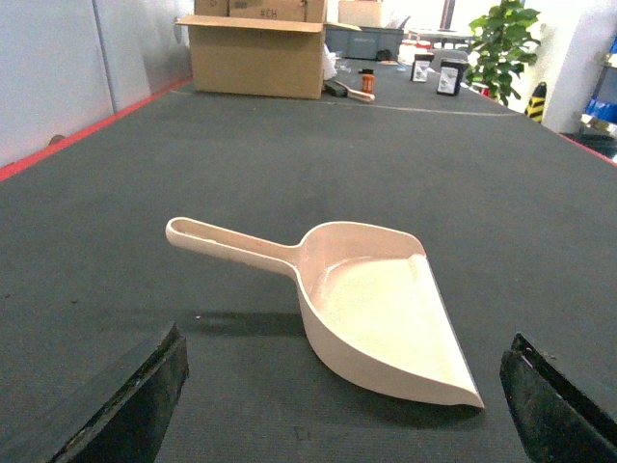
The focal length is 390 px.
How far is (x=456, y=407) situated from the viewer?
1.052ft

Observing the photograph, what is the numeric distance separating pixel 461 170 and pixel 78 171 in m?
0.77

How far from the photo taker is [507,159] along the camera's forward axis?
0.94 m

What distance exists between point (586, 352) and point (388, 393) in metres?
0.22

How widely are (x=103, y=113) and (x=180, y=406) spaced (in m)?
0.97

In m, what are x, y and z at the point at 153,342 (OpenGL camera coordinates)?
(-0.037, -0.023, -0.090)

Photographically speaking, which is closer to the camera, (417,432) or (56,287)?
(417,432)

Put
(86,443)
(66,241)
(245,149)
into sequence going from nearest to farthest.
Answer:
(86,443) < (66,241) < (245,149)

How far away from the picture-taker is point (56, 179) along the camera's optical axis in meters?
0.68

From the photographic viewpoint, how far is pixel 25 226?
1.762ft

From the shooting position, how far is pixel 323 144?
0.94m

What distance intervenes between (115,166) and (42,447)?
2.590ft

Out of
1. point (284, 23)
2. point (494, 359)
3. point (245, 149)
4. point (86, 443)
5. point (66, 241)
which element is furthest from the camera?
point (284, 23)

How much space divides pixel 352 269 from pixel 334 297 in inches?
2.30

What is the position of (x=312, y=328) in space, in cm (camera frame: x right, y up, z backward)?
(-0.2, -7.4, -33.2)

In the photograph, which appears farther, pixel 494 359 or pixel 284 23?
pixel 284 23

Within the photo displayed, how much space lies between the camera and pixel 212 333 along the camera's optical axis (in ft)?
1.25

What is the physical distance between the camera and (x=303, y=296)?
0.33m

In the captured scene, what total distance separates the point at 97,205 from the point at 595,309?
2.268ft

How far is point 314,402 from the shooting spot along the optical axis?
31.9 cm

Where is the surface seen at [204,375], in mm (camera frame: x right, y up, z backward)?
(-96, -116, -337)

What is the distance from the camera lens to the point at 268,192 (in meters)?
0.68
